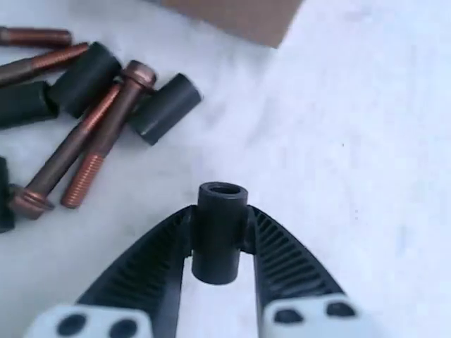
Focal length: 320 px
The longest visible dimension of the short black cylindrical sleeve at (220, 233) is 4 cm.
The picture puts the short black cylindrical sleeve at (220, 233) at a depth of 12 cm.
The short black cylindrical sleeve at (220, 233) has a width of 2 cm.
